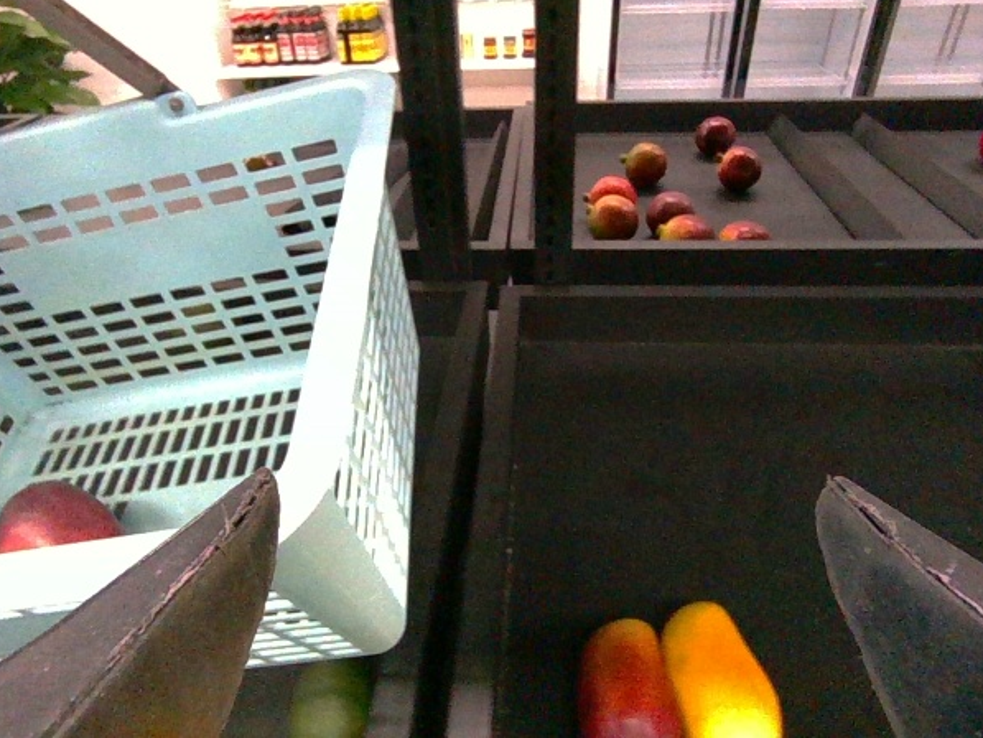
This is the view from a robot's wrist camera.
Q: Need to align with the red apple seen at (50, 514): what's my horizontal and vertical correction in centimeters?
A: left by 25.4 cm, then down by 18.9 cm
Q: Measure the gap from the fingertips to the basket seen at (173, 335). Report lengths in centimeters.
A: about 45.0 cm
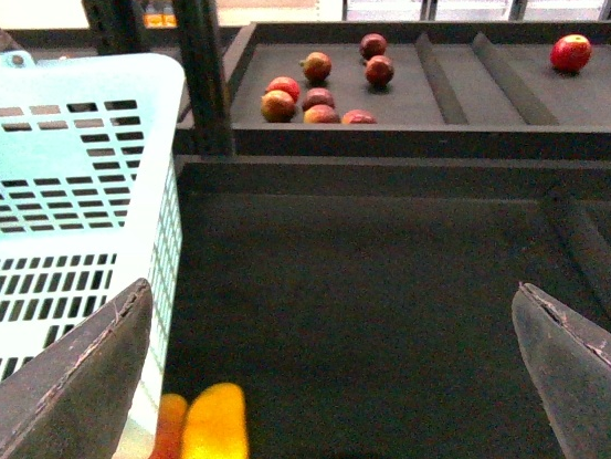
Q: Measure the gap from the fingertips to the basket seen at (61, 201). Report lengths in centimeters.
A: about 41.2 cm
